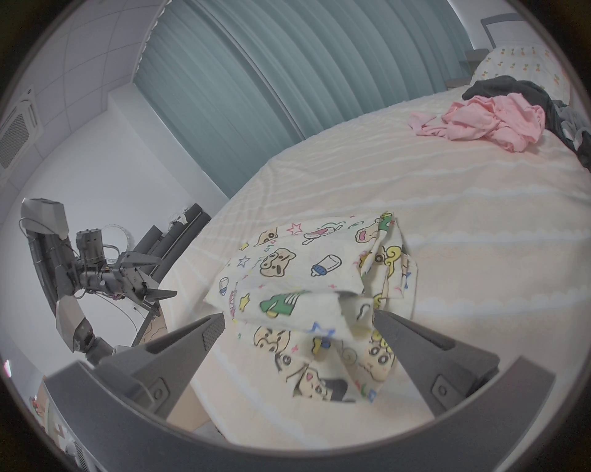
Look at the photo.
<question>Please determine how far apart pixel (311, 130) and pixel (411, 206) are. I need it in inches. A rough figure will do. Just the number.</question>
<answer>57</answer>
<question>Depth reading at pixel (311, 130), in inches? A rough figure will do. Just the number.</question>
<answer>51</answer>
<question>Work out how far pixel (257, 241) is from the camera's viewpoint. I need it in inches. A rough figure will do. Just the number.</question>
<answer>11</answer>
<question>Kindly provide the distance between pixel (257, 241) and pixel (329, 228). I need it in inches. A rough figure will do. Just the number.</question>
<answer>5</answer>
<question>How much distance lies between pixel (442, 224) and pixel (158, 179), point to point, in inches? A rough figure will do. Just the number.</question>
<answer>108</answer>
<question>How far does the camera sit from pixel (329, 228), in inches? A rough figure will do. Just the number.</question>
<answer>9</answer>
